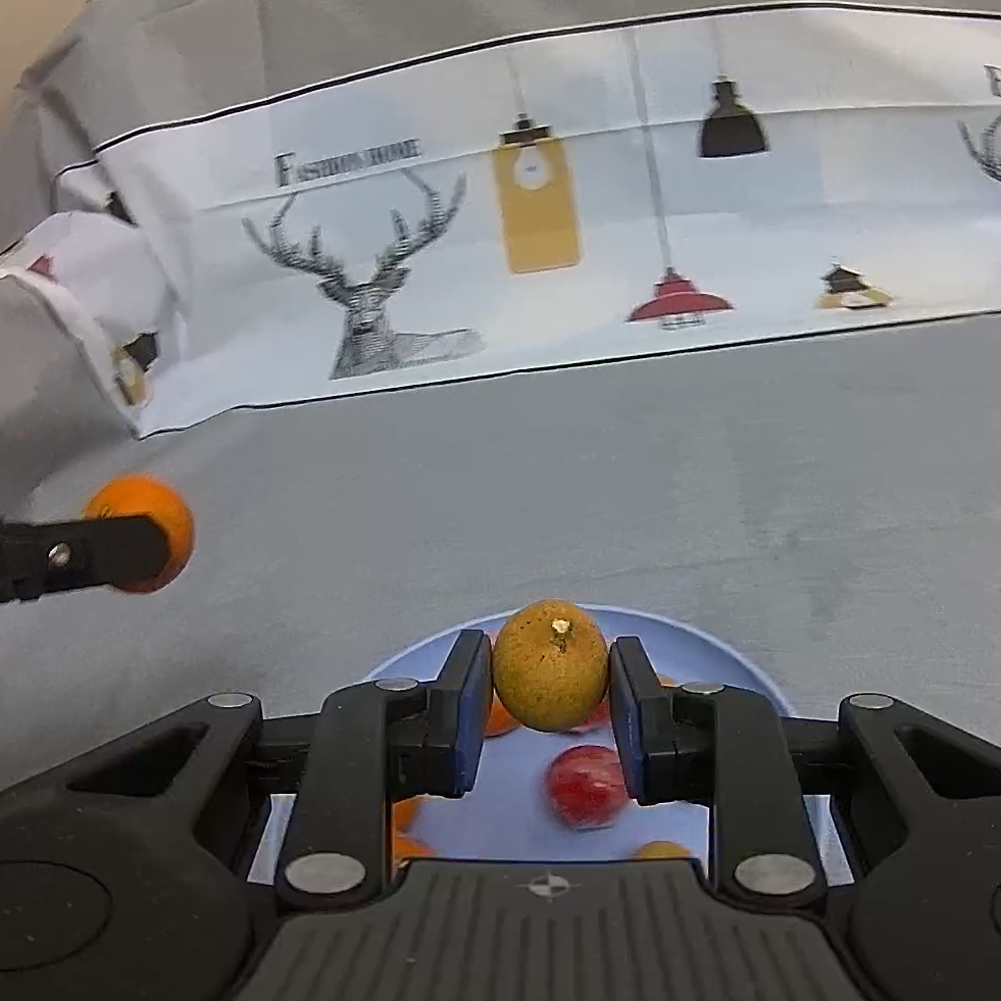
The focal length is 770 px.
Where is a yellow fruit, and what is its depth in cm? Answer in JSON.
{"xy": [550, 661], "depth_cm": 12.7}
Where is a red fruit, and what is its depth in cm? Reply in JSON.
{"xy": [585, 786], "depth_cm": 24.2}
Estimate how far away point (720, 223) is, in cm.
59.0
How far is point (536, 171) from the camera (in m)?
0.593
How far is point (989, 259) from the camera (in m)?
0.547
